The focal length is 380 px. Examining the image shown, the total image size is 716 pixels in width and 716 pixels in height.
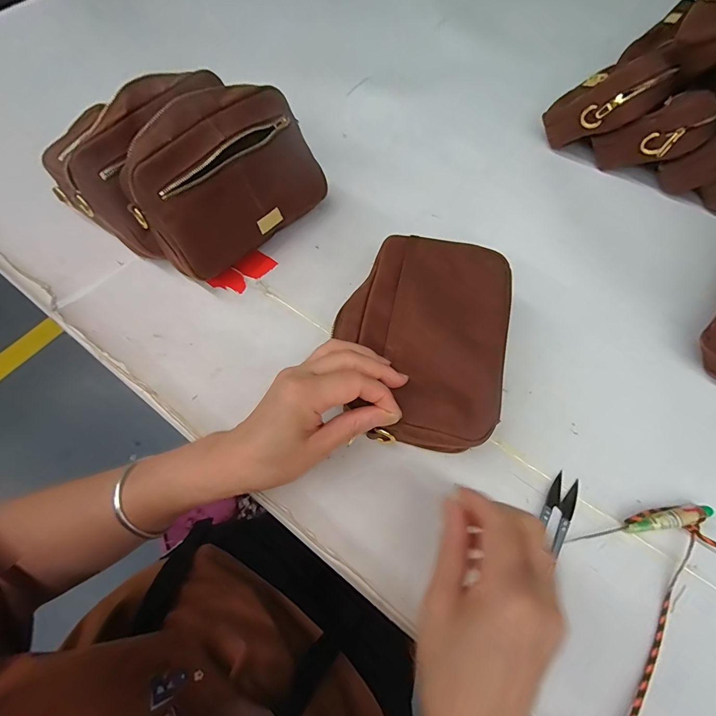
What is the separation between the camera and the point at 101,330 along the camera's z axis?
0.38 metres

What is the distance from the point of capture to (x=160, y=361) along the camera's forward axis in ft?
1.19

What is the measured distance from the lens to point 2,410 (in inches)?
50.80

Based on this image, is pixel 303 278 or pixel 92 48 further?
pixel 92 48

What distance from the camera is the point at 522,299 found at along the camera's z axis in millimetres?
404

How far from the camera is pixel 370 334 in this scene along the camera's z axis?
0.31 meters

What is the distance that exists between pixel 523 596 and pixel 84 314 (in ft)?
1.47

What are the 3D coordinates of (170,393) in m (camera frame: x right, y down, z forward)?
(-0.170, 0.032, 0.343)

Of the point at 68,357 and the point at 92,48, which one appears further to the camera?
the point at 68,357

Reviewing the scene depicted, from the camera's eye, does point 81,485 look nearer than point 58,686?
No

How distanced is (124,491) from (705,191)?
0.68 meters

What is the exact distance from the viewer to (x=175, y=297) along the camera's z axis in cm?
40.2

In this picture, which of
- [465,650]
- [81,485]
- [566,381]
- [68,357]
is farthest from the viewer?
[68,357]

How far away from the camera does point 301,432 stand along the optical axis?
244mm

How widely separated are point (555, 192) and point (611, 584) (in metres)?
0.45

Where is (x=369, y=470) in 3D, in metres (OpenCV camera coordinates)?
(0.010, 0.095, 0.317)

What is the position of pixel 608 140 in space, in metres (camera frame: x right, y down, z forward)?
(0.308, -0.267, 0.463)

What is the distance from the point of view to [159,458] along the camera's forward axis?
281 millimetres

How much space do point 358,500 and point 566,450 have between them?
186 millimetres

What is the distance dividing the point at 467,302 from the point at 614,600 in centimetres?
24.6

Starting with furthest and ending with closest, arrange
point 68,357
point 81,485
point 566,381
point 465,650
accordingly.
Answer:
point 68,357 > point 566,381 > point 81,485 > point 465,650

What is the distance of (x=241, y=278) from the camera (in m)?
0.42

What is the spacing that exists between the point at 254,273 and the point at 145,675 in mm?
345
